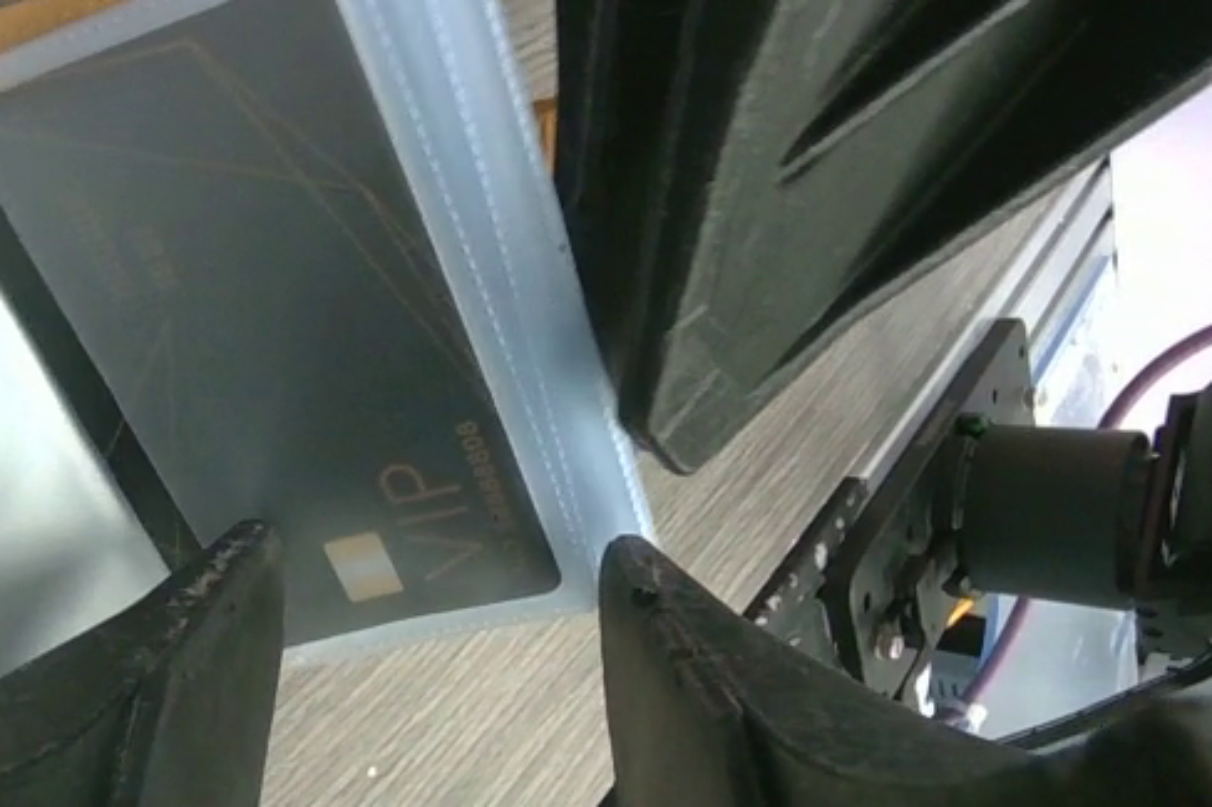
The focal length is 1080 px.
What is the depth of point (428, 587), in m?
0.150
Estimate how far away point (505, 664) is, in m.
0.222
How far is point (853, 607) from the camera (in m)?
0.332
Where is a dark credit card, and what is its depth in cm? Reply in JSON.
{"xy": [180, 192], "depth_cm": 12.3}
